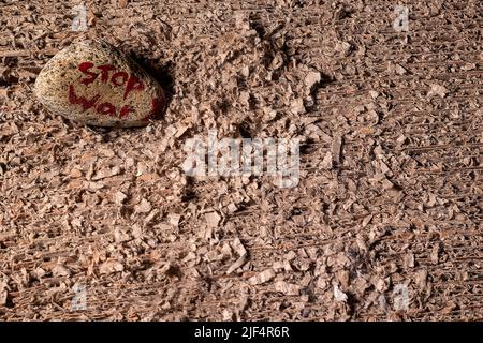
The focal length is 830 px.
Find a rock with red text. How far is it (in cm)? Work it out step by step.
Pixel: (99, 87)
Endpoints: (40, 72), (165, 103)
Size in pixels = sqrt((165 - 40)^2 + (103 - 72)^2) = 129 px
Real size ≈ 4.9 cm
Distance from the camera = focal length * real size / size in pixels = 830 * 4.9 / 129 = 31.5 cm
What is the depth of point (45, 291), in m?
0.30
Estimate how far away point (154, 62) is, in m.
0.33
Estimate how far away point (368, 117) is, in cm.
32.6
